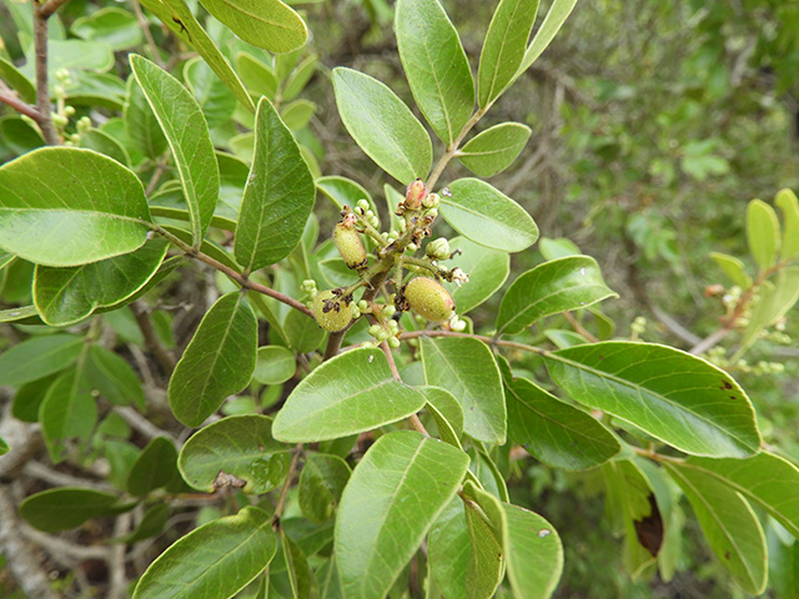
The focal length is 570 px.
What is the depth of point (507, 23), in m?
0.11
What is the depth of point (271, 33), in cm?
10.0
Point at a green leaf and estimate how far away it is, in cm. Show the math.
Location: (662, 396)
Edges: (547, 353), (759, 433)
Size in pixels = √((759 − 547)² + (433 − 353)²) = 227 px
Physical size ≈ 4.6 cm
Distance = focal length × physical size / size in pixels = 570 × 4.6 / 227 = 11.6 cm
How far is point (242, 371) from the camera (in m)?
0.12
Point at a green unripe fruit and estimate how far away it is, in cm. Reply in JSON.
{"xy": [430, 300], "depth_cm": 10.4}
